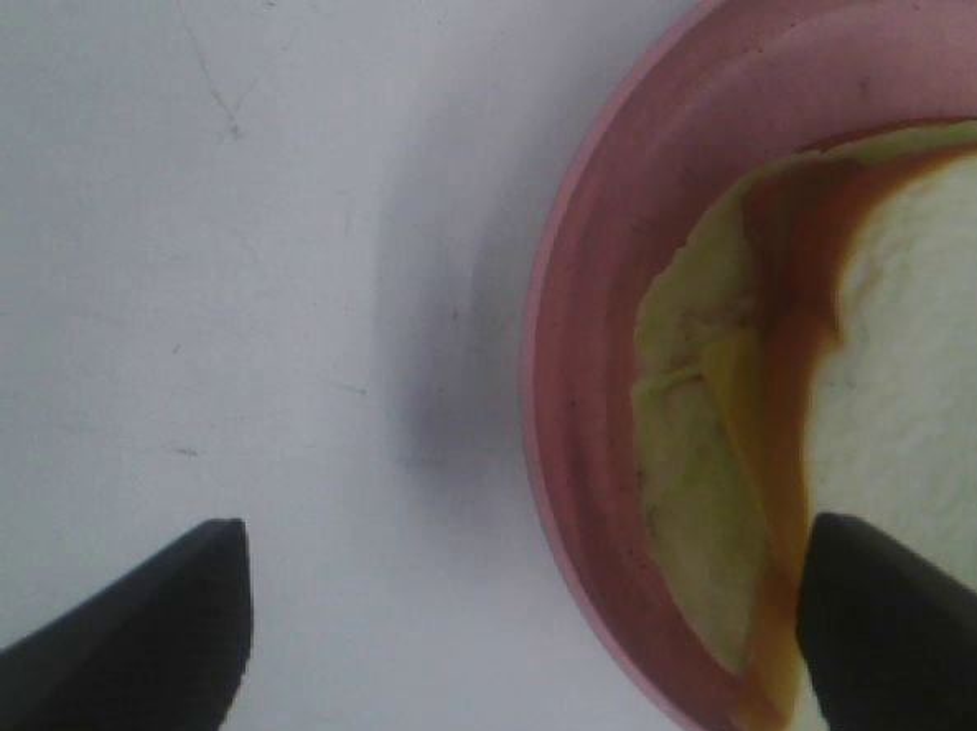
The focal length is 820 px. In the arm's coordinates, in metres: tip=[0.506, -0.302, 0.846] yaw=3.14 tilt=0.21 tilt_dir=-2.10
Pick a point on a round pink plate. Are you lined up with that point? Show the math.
Round pink plate: at (577, 297)
Where the gripper would land: (479, 416)
Gap right in the picture ≈ 0.024 m
Gap up in the picture ≈ 0.031 m
Picture right, in the arm's axes = (cos(yaw), sin(yaw)) = (cos(3.14), sin(3.14)) = (-1.000, 0.002)
Picture up, in the arm's axes = (-sin(yaw), cos(yaw)) = (-0.002, -1.000)
Move = gap right * picture right + gap up * picture up = 0.024 * (-1.000, 0.002) + 0.031 * (-0.002, -1.000) = (-0.024, -0.031) m
Goal = tip + move = (0.506, -0.302) + (-0.024, -0.031) = (0.482, -0.333) m
Distance to move = sqrt((-0.024)^2 + (-0.031)^2) = 0.039 m
Lined up (within 0.02 m)? 0.039 >= 0.02, so no
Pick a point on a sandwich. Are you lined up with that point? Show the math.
Sandwich: at (939, 428)
Where the gripper would land: (479, 416)
Gap right in the picture ≈ 0.095 m
Gap up in the picture ≈ 0.006 m
Picture right, in the arm's axes = (cos(yaw), sin(yaw)) = (cos(3.14), sin(3.14)) = (-1.000, 0.002)
Picture up, in the arm's axes = (-sin(yaw), cos(yaw)) = (-0.002, -1.000)
Move = gap right * picture right + gap up * picture up = 0.095 * (-1.000, 0.002) + 0.006 * (-0.002, -1.000) = (-0.095, -0.006) m
Goal = tip + move = (0.506, -0.302) + (-0.095, -0.006) = (0.411, -0.308) m
Distance to move = sqrt((-0.095)^2 + (-0.006)^2) = 0.095 m
Lined up (within 0.02 m)? 0.095 >= 0.02, so no
